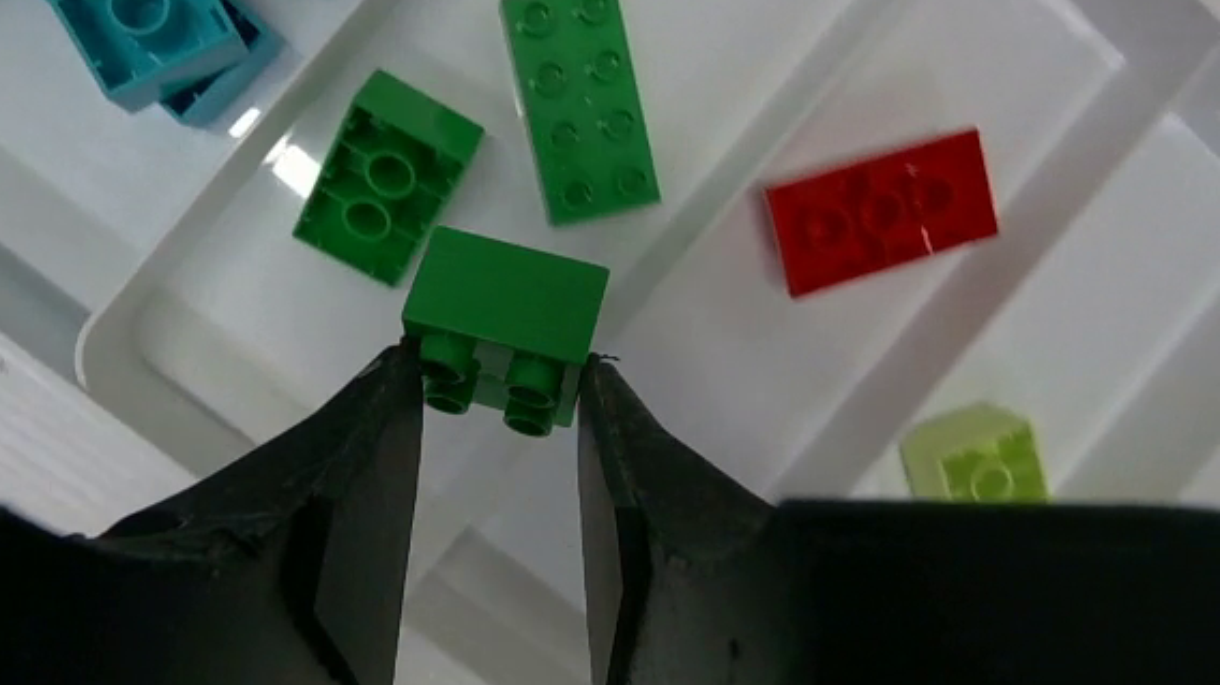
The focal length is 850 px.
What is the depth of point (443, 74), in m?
0.234
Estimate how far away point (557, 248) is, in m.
0.243
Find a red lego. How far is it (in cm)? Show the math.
Pixel: (855, 220)
Edge pixels: (867, 159), (899, 263)
Apparent span = sqrt((899 - 867)**2 + (263 - 159)**2) = 109 px
Real span ~ 3.1 cm
Depth = focal length * real span / apparent span = 850 * 3.1 / 109 = 24.2 cm
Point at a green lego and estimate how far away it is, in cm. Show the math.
Pixel: (563, 31)
Edge pixels: (525, 113), (636, 89)
Apparent span = sqrt((636 - 525)**2 + (113 - 89)**2) = 114 px
Real span ~ 3.1 cm
Depth = focal length * real span / apparent span = 850 * 3.1 / 114 = 23.1 cm
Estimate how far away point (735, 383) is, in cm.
25.5
